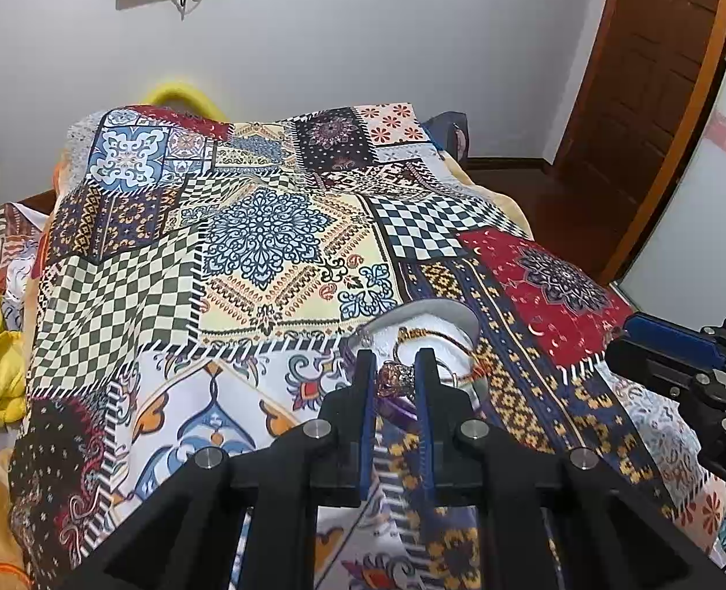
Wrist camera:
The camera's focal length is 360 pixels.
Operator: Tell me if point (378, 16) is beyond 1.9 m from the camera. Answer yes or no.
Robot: No
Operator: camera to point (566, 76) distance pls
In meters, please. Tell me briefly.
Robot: It's roughly 1.487 m from the lens.
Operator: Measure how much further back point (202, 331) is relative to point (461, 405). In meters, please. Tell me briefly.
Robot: About 0.158 m.
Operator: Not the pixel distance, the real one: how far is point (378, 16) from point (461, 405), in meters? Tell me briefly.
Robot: The distance is about 1.442 m.
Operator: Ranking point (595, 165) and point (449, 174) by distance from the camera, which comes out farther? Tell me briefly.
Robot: Point (595, 165) is deeper.
